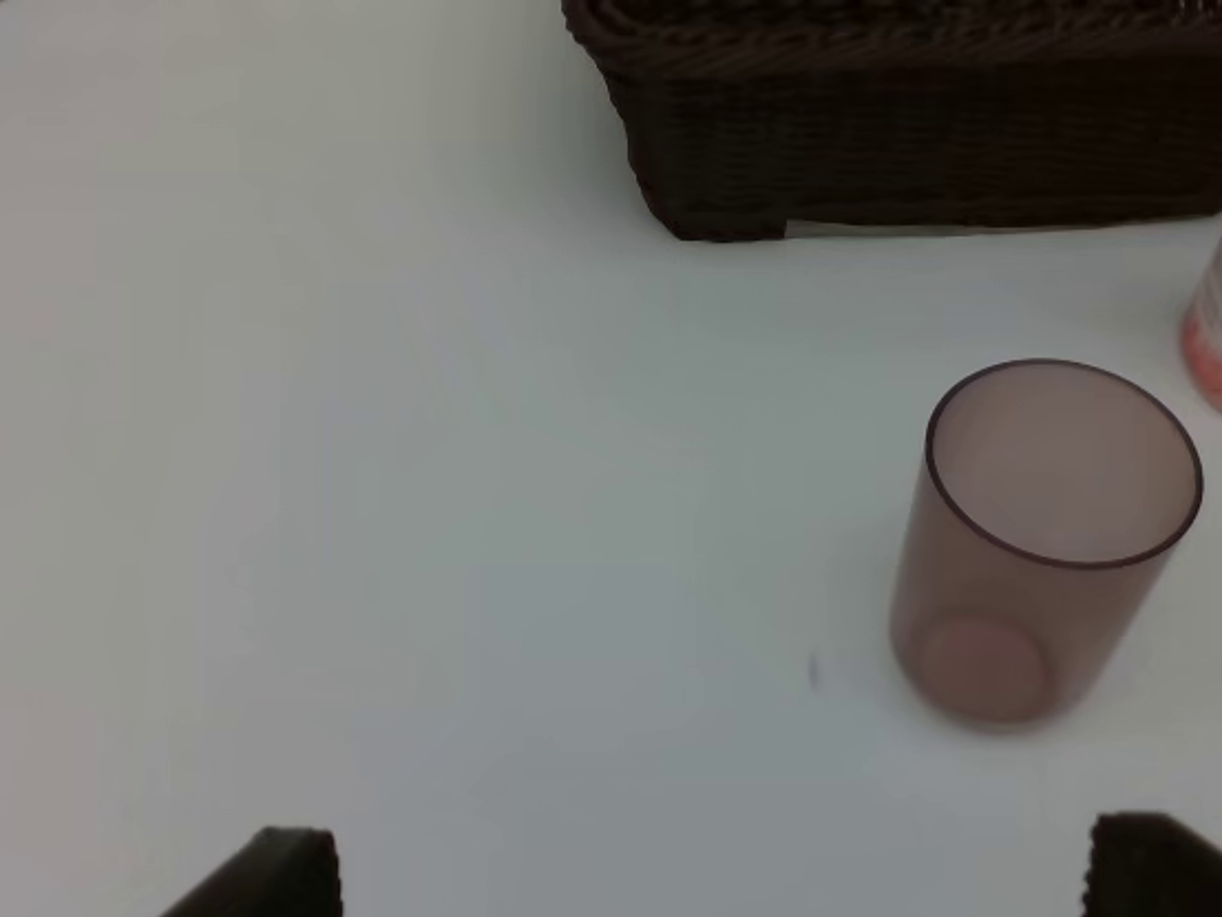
Is the mauve cup @ (x=1057, y=498)'s pixel x-coordinate greater than half the image width?
yes
I want a half-size crop that includes the mauve cup @ (x=1057, y=498). Which half do I discard, right or left?
left
